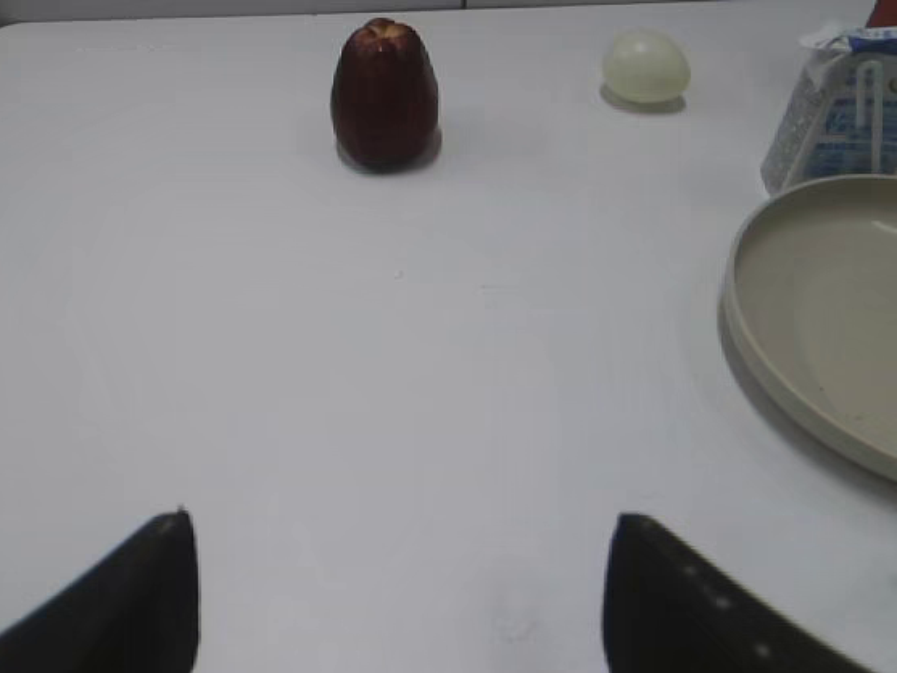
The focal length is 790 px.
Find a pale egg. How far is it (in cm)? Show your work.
Location: (648, 68)
Opposite edges: (603, 67), (690, 67)
Apparent span = 690 - 603 = 87 px
Real span ≈ 5.7 cm
Distance = focal length · real span / apparent span = 790 · 5.7 / 87 = 51.8 cm
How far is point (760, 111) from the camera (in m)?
0.567
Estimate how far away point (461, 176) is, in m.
0.512
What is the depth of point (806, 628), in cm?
32.6
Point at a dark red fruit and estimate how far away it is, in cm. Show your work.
Location: (387, 95)
Opposite edges: (330, 95), (438, 95)
Apparent span = 438 - 330 = 108 px
Real span ≈ 6.7 cm
Distance = focal length · real span / apparent span = 790 · 6.7 / 108 = 49.0 cm
